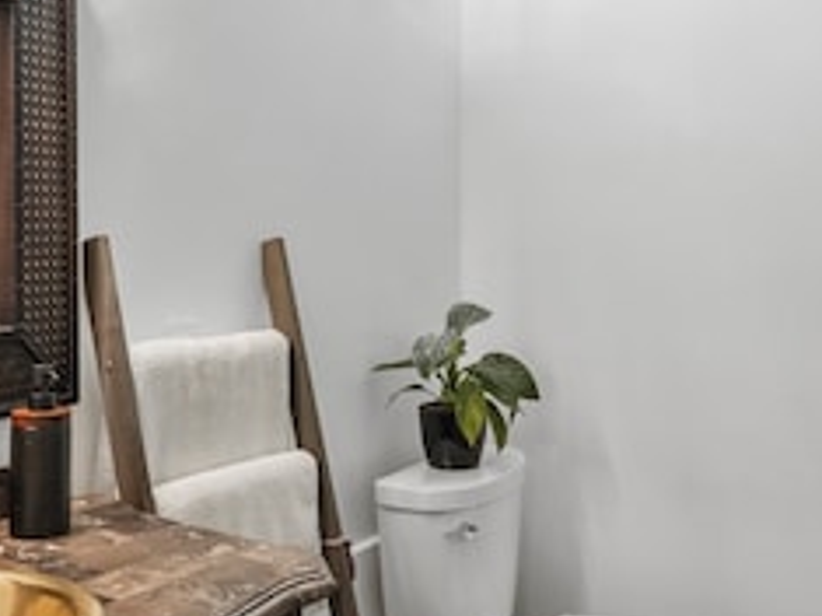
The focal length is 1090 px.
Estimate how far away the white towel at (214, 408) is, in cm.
180.1
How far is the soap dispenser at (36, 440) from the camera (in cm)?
143.8
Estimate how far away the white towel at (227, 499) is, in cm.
180.3
